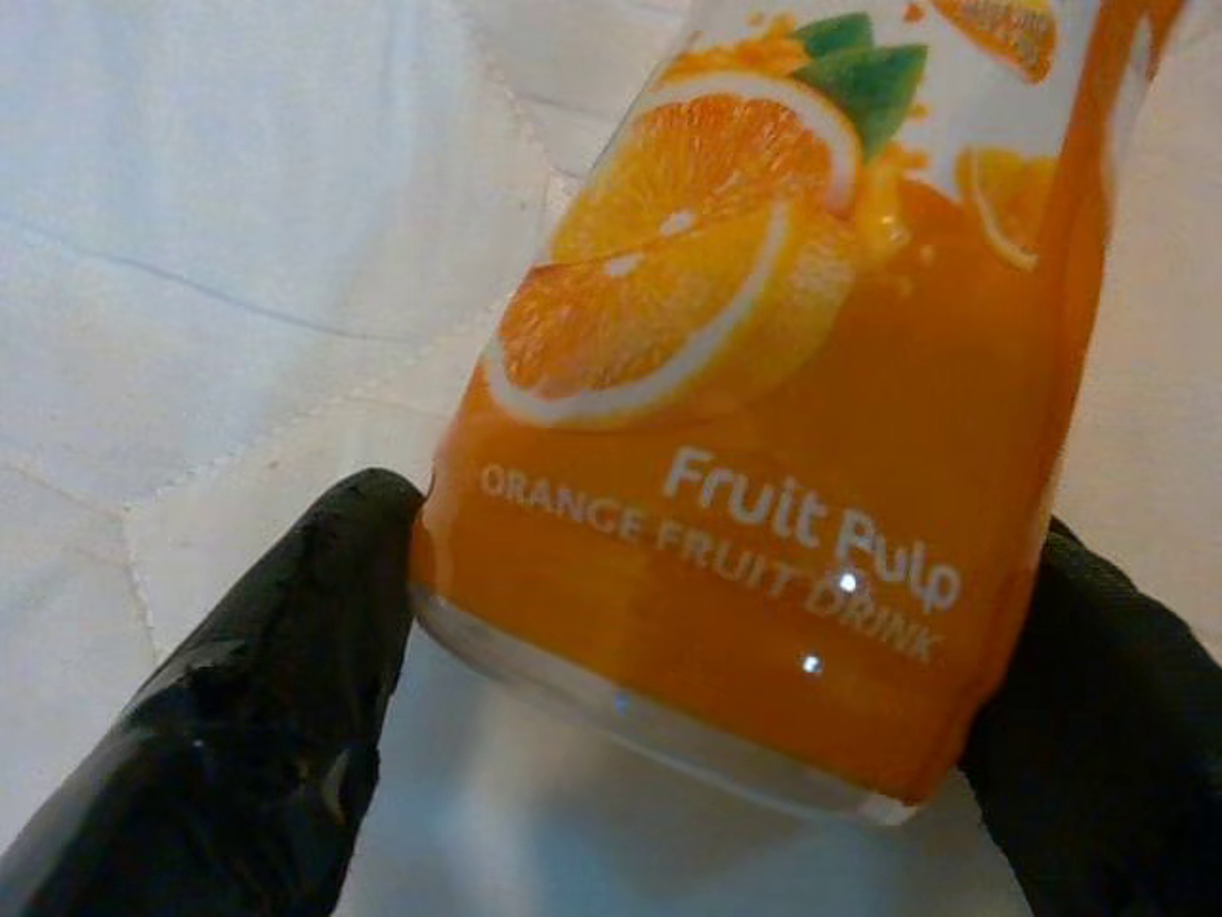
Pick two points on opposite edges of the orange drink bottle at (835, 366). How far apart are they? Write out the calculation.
Real size ~ 5.5 cm
Endpoints: (521, 285), (1066, 426)
Apparent size = sqrt((1066 - 521)**2 + (426 - 285)**2) = 563 px
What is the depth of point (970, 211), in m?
0.07
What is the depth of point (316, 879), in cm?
6.5
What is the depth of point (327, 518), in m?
0.08
